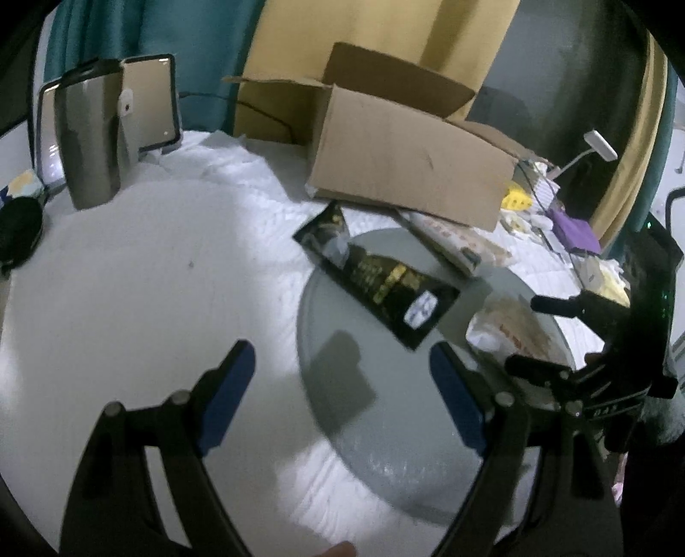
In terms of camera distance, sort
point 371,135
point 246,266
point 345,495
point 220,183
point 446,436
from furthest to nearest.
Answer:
point 220,183 > point 371,135 > point 246,266 > point 446,436 > point 345,495

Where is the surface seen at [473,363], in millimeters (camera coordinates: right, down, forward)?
(106, 69, 181)

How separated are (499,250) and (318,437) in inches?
10.90

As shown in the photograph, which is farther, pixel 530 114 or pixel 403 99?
pixel 530 114

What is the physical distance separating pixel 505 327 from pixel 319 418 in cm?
15.6

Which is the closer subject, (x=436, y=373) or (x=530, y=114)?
(x=436, y=373)

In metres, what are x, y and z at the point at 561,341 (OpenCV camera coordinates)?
(0.267, 0.079, 0.225)

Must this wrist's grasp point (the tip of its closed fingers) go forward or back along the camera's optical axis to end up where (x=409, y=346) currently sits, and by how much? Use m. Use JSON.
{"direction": "forward", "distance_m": 0.048}

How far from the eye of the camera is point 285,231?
0.797 feet

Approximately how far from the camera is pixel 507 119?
0.699 m

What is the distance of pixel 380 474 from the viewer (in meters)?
0.112

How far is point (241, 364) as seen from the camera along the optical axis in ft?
0.310

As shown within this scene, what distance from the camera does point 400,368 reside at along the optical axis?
0.166 meters

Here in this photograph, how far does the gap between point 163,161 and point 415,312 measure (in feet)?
1.208

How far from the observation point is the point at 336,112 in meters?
0.221

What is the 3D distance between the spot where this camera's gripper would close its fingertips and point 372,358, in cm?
4.7

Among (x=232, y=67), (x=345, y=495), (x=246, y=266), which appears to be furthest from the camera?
(x=232, y=67)

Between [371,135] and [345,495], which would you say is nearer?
[345,495]

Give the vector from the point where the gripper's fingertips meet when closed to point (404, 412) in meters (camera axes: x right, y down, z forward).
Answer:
(0.040, 0.049, 0.013)

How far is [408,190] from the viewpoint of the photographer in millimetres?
276

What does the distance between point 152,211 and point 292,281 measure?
17.0cm

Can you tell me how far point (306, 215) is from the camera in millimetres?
273

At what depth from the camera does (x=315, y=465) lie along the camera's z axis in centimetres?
11.1

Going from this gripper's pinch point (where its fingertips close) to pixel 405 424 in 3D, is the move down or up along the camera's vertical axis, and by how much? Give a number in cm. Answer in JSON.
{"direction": "down", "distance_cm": 5.5}

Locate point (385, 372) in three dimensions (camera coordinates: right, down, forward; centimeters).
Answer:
(3.0, 6.3, 16.2)

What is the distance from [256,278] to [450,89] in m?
0.450

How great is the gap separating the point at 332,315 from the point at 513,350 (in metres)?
0.141
